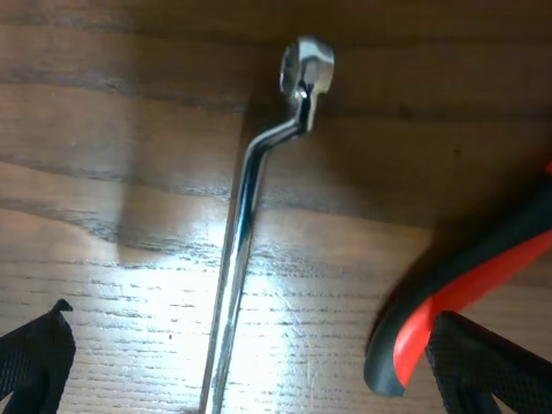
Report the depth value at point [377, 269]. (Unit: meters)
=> 0.114 meters.
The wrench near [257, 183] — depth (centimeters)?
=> 10.5 centimeters.
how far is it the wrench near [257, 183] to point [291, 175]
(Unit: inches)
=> 0.4 inches.
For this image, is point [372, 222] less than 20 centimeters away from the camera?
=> Yes.
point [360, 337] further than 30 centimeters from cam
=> No.
